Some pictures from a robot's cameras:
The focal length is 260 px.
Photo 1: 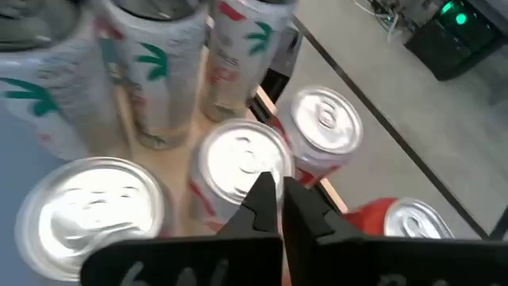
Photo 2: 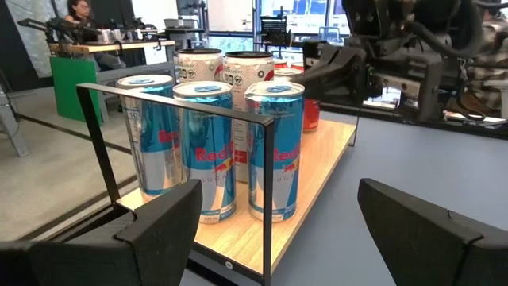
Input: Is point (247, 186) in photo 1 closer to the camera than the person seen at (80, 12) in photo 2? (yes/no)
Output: yes
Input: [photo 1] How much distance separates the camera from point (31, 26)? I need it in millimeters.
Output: 108 millimetres
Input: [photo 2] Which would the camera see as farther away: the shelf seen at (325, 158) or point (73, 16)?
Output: point (73, 16)
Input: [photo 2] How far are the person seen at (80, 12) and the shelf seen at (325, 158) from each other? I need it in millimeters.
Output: 4241 millimetres
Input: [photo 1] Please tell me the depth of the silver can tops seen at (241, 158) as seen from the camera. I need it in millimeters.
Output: 147 millimetres
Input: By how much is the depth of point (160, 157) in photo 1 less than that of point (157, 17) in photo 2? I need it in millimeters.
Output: 4241 millimetres
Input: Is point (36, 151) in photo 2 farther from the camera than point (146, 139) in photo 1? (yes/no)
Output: yes
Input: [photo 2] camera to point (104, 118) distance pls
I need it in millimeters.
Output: 3274 millimetres
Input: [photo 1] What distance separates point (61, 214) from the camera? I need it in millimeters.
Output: 108 millimetres
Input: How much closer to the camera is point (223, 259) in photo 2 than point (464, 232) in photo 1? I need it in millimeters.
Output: 1335 millimetres
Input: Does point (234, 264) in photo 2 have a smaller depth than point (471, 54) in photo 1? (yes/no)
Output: yes
